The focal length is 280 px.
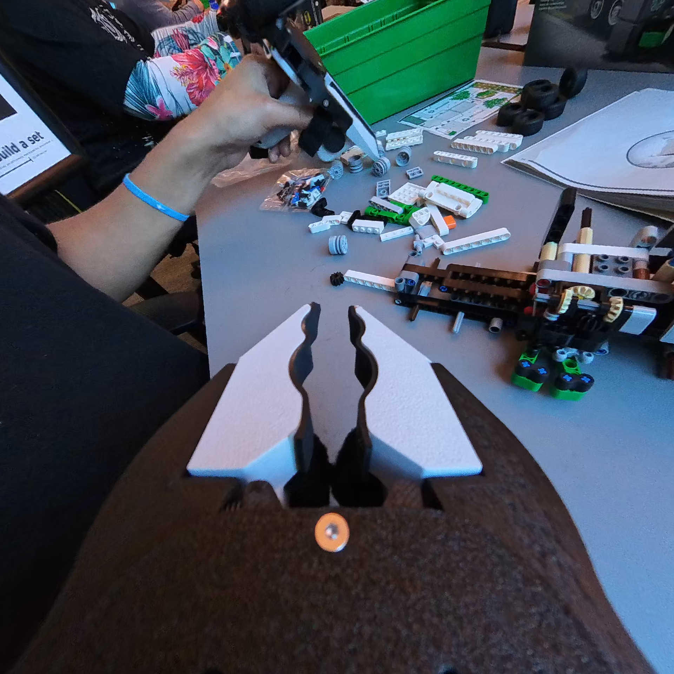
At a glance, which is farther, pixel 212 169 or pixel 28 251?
pixel 212 169

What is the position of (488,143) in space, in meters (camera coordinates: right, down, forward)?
(0.171, -0.219, 0.320)

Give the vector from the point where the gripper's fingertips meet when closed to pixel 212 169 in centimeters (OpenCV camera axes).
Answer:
(-14.5, -18.1, 17.9)

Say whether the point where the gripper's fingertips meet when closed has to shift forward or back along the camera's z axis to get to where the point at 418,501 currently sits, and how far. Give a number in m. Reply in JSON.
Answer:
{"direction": "back", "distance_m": 0.095}

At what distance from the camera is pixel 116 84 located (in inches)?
24.44

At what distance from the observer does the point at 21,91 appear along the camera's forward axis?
427mm

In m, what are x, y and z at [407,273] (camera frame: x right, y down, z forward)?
(0.055, -0.049, 0.221)

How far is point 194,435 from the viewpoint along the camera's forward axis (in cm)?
7.1

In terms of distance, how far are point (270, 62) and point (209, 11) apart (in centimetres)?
77.3

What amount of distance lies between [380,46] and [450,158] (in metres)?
0.198

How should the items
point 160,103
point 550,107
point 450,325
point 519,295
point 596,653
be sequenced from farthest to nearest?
1. point 160,103
2. point 550,107
3. point 450,325
4. point 519,295
5. point 596,653

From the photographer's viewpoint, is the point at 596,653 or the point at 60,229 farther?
the point at 60,229

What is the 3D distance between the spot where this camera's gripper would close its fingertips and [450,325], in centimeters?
10.3

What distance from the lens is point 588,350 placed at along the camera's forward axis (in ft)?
0.513

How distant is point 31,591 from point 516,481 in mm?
228

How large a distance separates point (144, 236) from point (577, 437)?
437 mm

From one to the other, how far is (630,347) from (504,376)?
73mm

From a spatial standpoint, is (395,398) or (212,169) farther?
(212,169)

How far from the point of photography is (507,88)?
1.305 ft

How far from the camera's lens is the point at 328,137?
326 millimetres

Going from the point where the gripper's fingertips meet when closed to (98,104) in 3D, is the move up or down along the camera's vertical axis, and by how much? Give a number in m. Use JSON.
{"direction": "up", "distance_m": 0.534}

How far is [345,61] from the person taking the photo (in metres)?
0.373

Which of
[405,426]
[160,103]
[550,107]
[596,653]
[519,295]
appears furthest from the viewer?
[160,103]

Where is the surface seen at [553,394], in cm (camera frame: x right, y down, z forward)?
(12.2, 3.2, 16.0)

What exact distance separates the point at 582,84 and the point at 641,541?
45.5 cm

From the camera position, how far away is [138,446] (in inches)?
7.87

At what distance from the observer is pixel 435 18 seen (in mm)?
369
